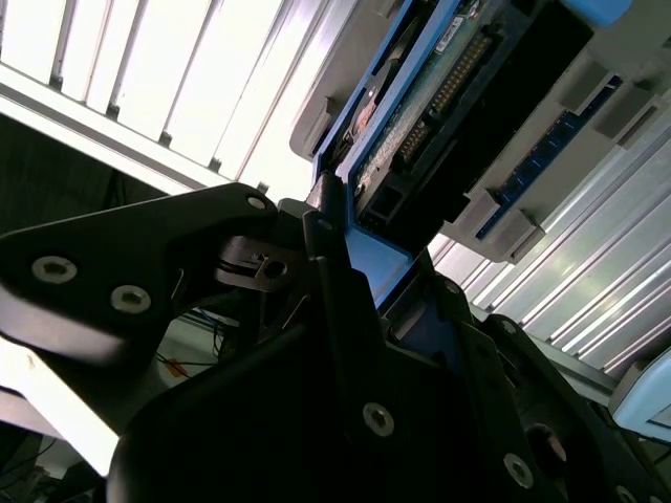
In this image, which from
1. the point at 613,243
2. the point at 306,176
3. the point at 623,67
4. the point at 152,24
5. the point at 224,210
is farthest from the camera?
the point at 613,243

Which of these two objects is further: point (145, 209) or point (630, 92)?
point (630, 92)

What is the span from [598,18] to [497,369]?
0.087 meters

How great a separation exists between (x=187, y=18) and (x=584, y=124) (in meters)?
0.265

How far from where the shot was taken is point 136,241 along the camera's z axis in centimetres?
8.0

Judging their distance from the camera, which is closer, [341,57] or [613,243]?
[341,57]

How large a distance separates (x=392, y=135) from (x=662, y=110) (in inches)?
9.37

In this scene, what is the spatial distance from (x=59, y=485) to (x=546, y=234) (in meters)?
2.328

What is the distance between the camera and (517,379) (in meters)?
0.108

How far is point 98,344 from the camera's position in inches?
2.52

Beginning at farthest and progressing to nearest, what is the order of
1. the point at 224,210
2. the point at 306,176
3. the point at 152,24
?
the point at 306,176 > the point at 152,24 > the point at 224,210

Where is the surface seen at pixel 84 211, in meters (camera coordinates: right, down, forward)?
(-0.758, -0.115, 1.249)

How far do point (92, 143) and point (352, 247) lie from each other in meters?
0.270

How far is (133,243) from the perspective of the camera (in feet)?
0.260

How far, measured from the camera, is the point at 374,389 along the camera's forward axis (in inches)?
2.71

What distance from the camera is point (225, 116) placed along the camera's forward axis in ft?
0.982

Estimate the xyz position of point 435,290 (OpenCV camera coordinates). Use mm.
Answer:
(29, 12, 120)

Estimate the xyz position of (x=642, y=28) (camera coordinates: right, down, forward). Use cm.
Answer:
(10.4, -7.4, 13.9)

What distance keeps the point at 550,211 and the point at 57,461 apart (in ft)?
7.057

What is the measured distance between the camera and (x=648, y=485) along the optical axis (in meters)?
0.085

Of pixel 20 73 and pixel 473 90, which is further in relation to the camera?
pixel 20 73

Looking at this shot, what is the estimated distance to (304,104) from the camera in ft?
0.966

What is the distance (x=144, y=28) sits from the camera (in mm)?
269
